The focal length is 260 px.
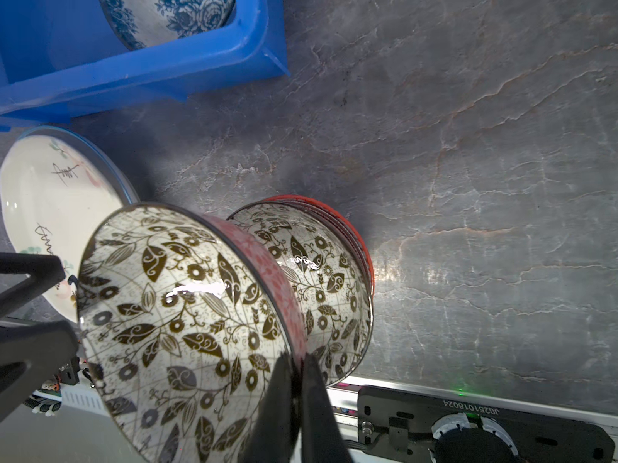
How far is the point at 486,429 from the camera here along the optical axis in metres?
0.247

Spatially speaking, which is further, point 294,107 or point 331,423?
point 294,107

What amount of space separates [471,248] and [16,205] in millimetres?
465

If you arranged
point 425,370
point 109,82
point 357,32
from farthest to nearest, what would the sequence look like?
point 425,370 > point 357,32 > point 109,82

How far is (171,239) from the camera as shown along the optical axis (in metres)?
0.133

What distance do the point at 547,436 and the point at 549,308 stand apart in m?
0.113

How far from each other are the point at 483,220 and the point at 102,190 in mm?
336

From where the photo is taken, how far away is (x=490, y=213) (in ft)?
0.688

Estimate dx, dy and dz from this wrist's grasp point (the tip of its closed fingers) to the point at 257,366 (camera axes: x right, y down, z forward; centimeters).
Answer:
(-2.3, 2.4, 5.3)

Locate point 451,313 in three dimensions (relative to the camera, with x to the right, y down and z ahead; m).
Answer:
(0.122, 0.066, 0.235)

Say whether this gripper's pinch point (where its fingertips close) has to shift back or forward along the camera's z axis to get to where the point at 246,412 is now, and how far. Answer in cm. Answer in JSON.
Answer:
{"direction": "forward", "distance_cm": 4.1}

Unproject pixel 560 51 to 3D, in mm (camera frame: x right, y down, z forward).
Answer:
(164, -111, 178)

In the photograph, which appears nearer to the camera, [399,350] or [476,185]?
[476,185]

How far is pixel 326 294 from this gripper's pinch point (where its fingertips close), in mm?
57

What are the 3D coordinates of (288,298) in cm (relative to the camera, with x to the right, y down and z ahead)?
(-0.8, 2.2, 9.2)

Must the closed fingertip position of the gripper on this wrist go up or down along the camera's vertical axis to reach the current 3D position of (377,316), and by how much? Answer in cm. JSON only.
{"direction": "down", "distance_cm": 2.7}

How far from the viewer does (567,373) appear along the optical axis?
8.94 inches

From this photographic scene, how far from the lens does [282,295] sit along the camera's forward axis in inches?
3.49

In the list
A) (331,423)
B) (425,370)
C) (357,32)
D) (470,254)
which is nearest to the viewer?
(331,423)

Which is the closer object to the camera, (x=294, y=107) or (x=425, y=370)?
(x=294, y=107)

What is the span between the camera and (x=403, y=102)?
0.667 feet

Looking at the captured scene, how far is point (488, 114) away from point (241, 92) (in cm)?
19.6

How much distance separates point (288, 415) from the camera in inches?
2.73

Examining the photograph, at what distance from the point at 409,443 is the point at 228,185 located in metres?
0.289

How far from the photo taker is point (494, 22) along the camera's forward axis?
7.10 inches

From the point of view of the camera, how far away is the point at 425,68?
19.5 cm

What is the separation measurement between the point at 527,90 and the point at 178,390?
11.23 inches
